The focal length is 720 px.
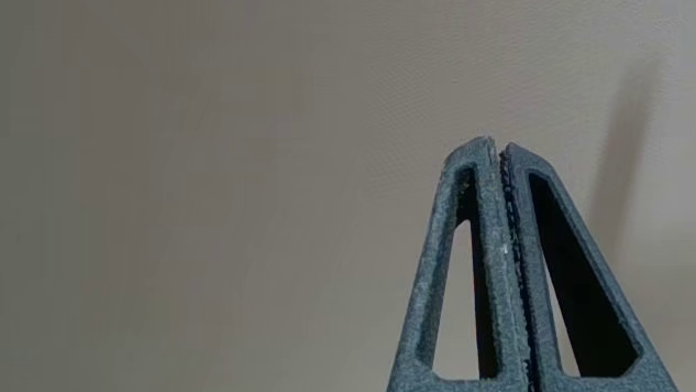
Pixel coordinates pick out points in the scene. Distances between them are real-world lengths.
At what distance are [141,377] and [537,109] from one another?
0.40m

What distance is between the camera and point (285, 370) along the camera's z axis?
2.070 feet

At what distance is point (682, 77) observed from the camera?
445 mm

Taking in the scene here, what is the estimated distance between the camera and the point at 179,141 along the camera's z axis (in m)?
0.47

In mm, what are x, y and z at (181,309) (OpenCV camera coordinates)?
(-127, 88, 578)

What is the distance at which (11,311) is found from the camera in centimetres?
57.4

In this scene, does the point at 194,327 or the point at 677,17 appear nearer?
the point at 677,17

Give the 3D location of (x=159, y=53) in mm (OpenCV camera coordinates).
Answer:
(-108, -83, 432)

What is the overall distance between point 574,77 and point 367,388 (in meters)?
0.35

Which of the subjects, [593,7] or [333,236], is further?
[333,236]

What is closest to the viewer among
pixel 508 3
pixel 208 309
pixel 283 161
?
pixel 508 3

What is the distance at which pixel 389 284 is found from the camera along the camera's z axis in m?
0.56

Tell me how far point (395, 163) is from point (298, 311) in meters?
0.16

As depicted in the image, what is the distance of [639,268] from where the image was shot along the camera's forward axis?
0.56 meters

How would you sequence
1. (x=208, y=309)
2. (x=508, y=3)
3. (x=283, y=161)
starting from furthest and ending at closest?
(x=208, y=309) → (x=283, y=161) → (x=508, y=3)

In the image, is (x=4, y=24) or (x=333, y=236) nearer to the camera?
(x=4, y=24)

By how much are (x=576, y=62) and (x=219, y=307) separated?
328 mm

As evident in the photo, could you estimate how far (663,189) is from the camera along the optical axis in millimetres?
507

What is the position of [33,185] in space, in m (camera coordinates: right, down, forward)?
(-0.203, -0.007, 0.495)

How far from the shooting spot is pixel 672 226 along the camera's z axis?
532 millimetres

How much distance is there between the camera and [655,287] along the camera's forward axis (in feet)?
1.90

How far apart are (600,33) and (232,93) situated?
0.748 ft

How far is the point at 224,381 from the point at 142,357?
73 millimetres
